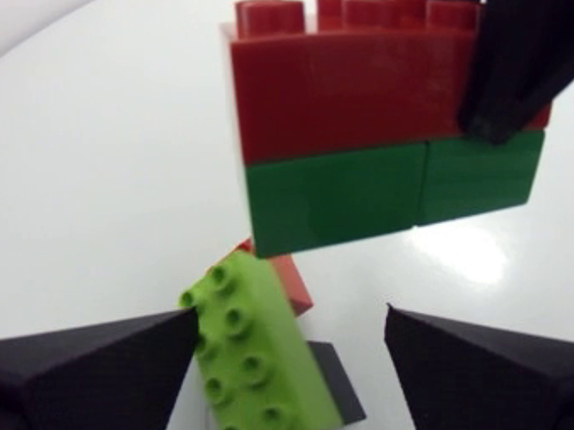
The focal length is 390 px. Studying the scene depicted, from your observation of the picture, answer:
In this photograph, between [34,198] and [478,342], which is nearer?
[478,342]

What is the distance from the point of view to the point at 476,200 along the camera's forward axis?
0.235 feet

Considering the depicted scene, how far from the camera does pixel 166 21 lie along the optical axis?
36.3cm

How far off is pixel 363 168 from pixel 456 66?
0.076 feet

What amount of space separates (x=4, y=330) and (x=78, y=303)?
5.3 cm

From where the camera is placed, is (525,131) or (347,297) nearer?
(525,131)

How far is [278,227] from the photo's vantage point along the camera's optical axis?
0.211 feet

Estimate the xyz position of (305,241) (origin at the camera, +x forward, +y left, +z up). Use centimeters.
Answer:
(6.7, -0.3, -0.5)

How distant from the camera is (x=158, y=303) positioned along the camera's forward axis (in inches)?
6.62

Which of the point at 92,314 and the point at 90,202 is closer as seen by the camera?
the point at 92,314

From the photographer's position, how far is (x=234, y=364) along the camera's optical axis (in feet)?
0.353

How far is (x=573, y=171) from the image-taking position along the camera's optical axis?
19.7 centimetres

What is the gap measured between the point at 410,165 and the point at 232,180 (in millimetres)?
157

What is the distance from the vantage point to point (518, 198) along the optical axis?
75mm

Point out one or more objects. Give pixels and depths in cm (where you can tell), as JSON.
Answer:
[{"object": "lime brick", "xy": [261, 373], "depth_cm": 10.1}, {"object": "dark green brick", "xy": [383, 192], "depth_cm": 6.5}, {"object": "small red brick", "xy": [293, 285]}]

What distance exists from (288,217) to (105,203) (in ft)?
0.591

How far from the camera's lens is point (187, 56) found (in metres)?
0.304

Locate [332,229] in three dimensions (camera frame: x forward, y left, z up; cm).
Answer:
(6.7, -0.8, -0.3)
